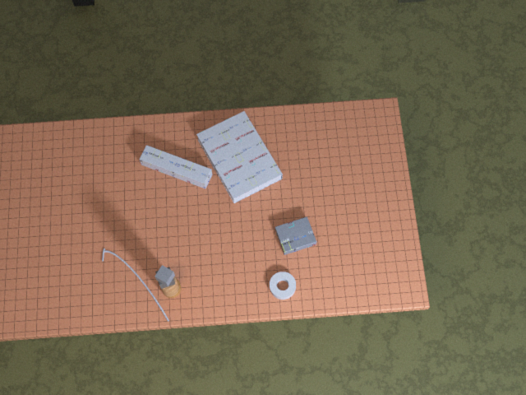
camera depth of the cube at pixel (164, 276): 1.9 m
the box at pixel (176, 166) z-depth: 2.1 m
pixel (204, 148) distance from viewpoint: 2.2 m
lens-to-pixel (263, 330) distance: 2.9 m
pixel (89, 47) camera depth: 3.3 m
